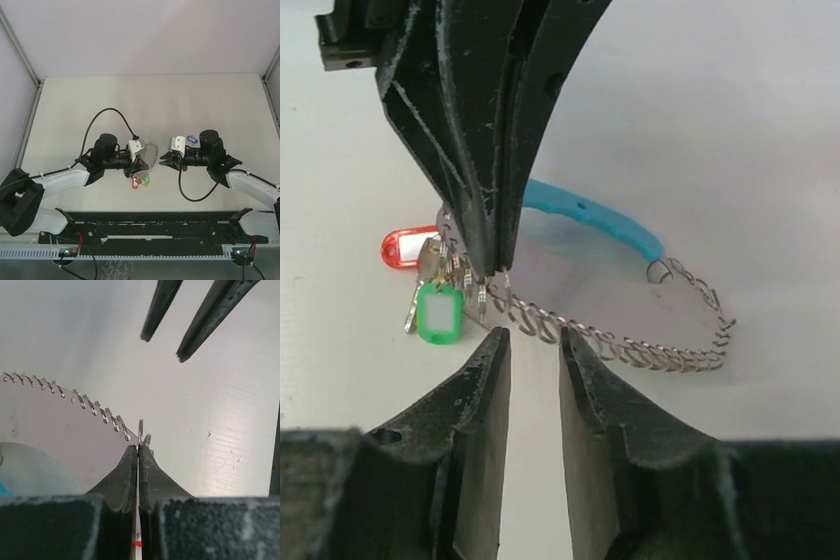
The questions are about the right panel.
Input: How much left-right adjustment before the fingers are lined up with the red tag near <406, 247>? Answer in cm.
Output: left: 7.4 centimetres
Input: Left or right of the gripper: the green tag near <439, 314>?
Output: left
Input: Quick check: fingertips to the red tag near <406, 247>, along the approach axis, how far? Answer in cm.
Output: 11.4 centimetres
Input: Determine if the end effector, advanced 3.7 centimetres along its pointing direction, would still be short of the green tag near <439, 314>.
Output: yep
